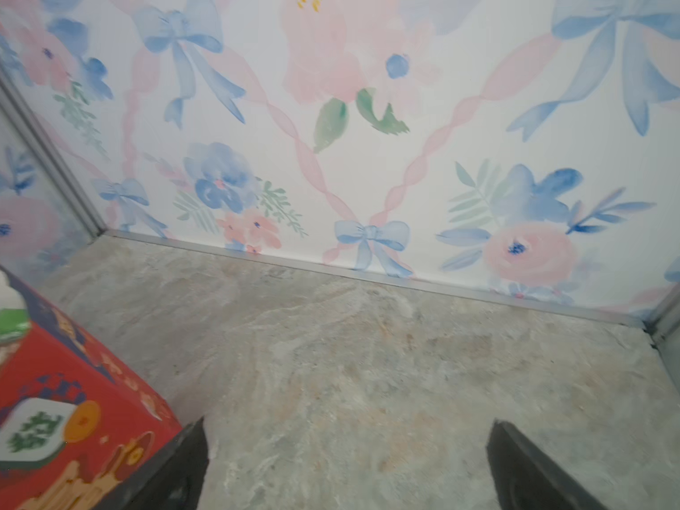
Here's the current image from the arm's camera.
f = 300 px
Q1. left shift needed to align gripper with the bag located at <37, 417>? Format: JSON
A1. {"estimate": true}

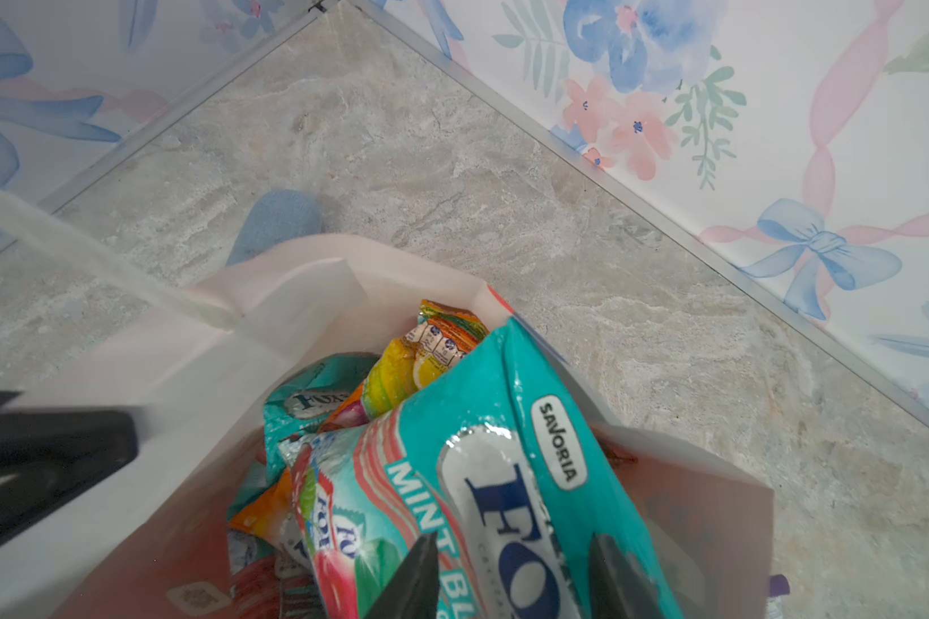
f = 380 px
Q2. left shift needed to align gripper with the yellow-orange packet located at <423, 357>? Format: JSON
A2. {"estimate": true}

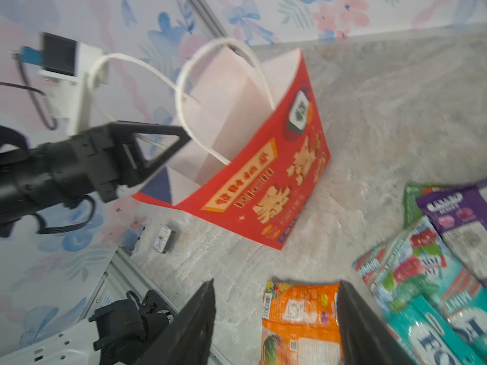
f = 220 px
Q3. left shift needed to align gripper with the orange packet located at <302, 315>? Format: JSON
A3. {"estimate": false}

